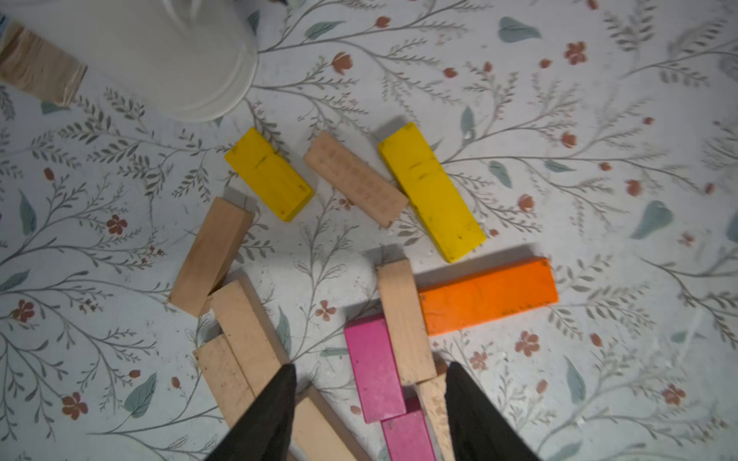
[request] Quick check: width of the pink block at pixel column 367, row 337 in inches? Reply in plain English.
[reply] Close to 1.1 inches.
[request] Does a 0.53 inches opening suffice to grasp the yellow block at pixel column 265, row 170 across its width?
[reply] Nope
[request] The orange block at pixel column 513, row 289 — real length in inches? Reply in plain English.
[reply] About 3.4 inches.
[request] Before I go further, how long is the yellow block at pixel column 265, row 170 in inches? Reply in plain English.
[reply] Estimated 2.4 inches.
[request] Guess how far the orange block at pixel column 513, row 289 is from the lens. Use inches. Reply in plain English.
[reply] 6.7 inches from the camera.
